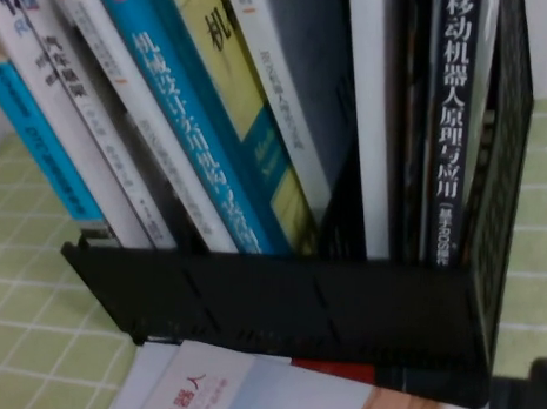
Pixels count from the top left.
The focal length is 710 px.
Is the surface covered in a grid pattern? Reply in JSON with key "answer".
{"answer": "yes"}

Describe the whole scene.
Several books with Chinese titles stand upright in a black holder, leaning at slight angles. The holder rests on a pale green surface with a grid of white lines. In front of it lie more books or booklets, the top one with a pale cover.

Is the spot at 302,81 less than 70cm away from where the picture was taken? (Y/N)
Y.

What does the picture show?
The picture shows a black holder full of upright books on a green checked surface, with more books or booklets lying in front.

